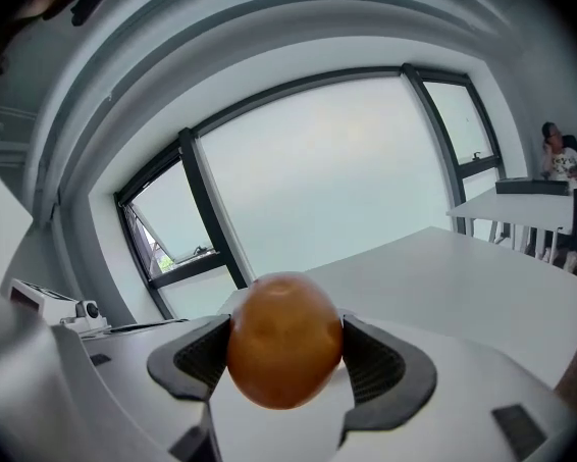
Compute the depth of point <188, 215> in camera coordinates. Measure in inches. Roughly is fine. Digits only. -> 42
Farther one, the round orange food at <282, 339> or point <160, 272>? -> point <160, 272>
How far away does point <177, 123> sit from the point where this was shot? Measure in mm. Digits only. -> 699
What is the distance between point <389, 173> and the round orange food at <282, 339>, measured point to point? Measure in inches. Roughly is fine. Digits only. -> 43
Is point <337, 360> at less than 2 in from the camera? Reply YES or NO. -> NO
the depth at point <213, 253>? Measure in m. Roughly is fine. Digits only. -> 0.91
